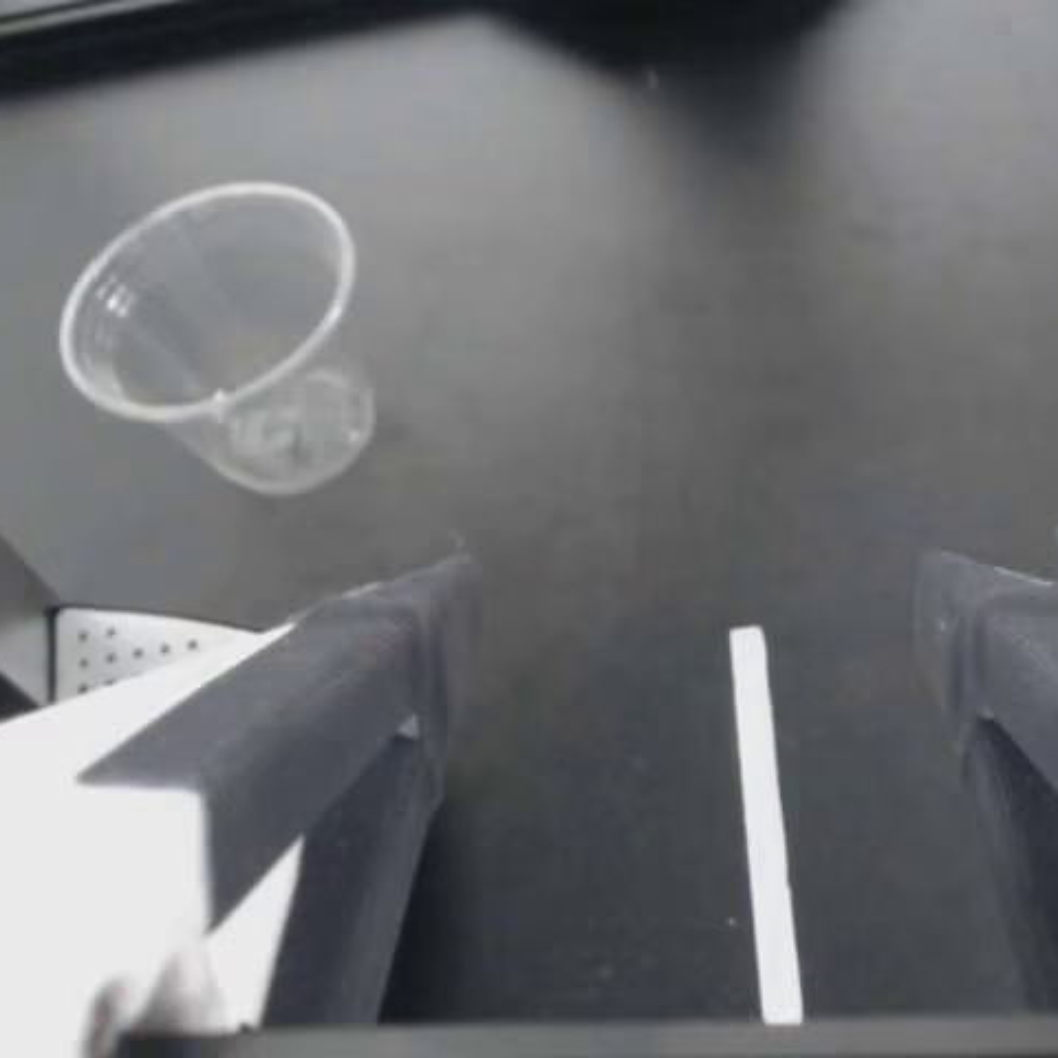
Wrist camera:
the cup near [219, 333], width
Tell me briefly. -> A gripper closing on the cup near [219, 333] needs an opening of about 8.2 centimetres.
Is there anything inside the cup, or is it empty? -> The cup looks empty.
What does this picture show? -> A gripper with two dark fingers is over a dark grey surface, with a clear plastic cup to the upper left and a thin pale strip between the fingers.
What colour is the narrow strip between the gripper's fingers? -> The strip is white.
